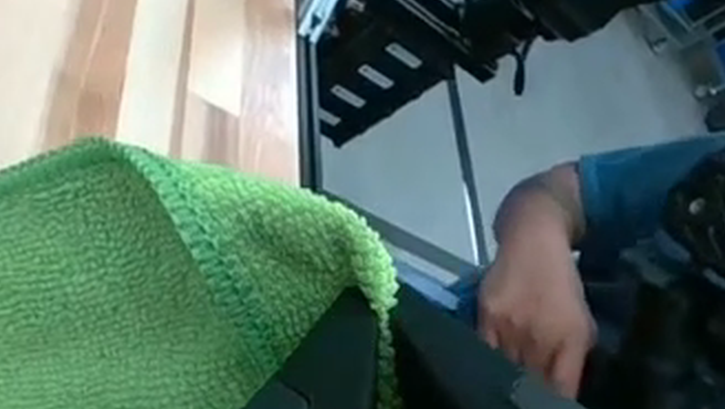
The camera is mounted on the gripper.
pixel [458, 171] depth value: 256.6 centimeters
depth separation pixel [303, 323] to pixel [142, 7]: 35.7 centimeters
pixel [281, 36] depth from viewpoint: 57.5 centimeters
sensor-to-pixel [32, 102] distance: 36.9 centimeters
real distance pixel [458, 171] to pixel [32, 102]: 225.7 centimeters
pixel [449, 401]–pixel [142, 7] distance: 45.1 centimeters
